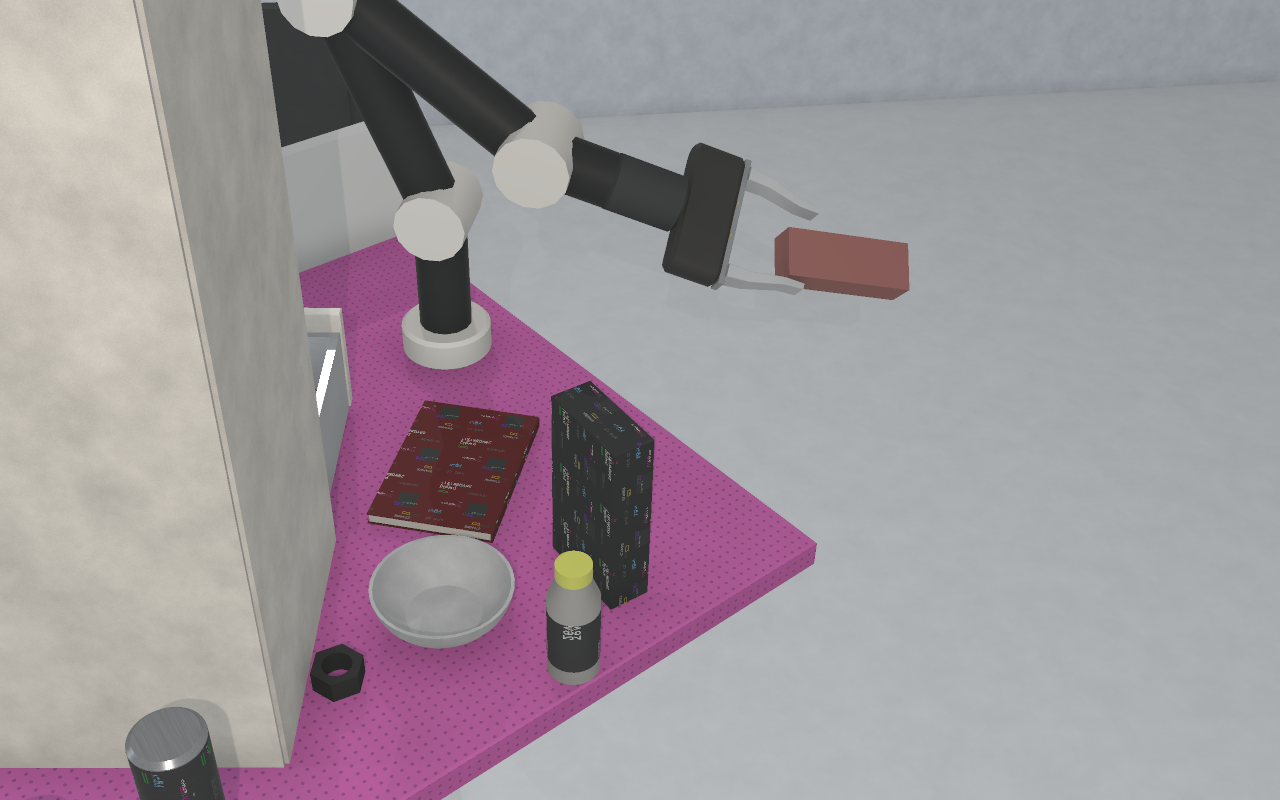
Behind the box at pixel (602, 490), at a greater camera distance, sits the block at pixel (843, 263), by twenty-two centimetres.
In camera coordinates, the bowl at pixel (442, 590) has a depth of one hundred twenty-two centimetres.
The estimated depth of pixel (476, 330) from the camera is one hundred forty-eight centimetres.
